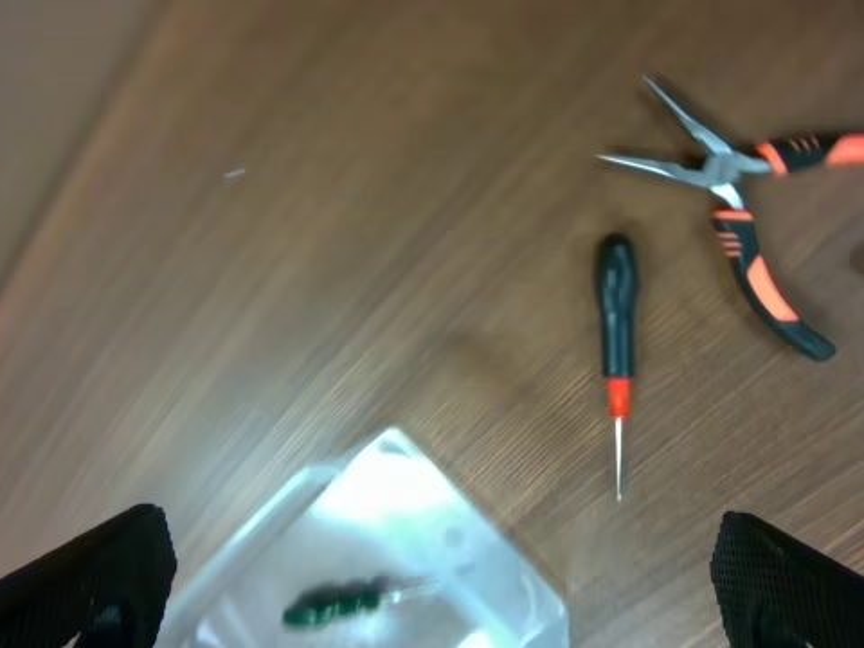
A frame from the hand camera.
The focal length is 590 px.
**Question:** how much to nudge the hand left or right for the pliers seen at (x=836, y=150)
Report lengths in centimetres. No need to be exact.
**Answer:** right 19 cm

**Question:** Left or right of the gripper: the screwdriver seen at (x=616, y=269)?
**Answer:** right

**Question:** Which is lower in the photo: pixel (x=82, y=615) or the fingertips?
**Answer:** pixel (x=82, y=615)

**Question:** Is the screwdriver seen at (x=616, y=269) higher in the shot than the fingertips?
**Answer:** yes

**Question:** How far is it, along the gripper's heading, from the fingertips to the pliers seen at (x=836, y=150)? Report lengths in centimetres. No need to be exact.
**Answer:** 21 cm

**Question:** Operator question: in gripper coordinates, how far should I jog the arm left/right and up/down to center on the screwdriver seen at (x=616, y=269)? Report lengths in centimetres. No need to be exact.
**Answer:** right 9 cm; down 3 cm

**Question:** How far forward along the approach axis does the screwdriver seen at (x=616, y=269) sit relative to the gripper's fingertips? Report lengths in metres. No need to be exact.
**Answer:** 0.22 m

